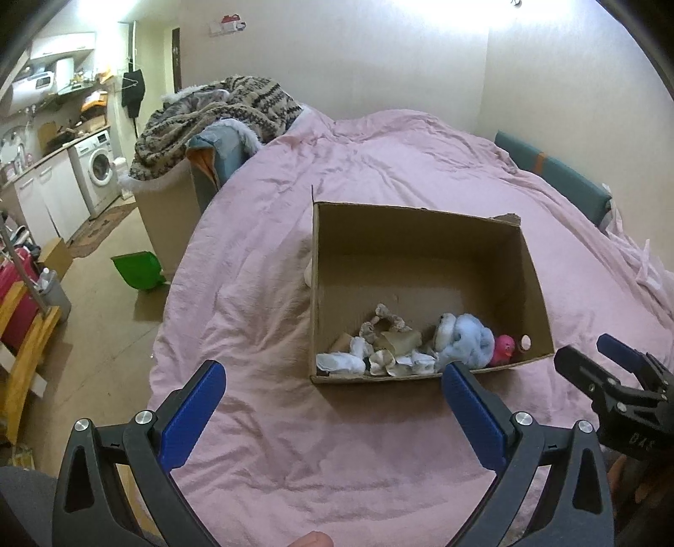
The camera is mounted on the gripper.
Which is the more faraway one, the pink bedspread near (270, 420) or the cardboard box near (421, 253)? cardboard box
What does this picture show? It shows an open box holding a few soft items on a large bed, with black and blue gripper fingers in the foreground and a kitchen area off to the left.
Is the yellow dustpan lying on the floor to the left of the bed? The dustpan-like object on the floor there is green, not yellow.
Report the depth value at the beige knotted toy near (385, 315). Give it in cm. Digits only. 31.7
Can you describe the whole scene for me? A bed with rumpled covers fills most of the view, with an open box of soft items on it and a pile of blankets or clothing at its far left corner. On the left, the floor leads back to a kitchen area with white cabinets and a front-loading washing machine. Black gripper fingers with blue pads reach in from the bottom and right edges.
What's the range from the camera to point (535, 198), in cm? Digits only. 78.3
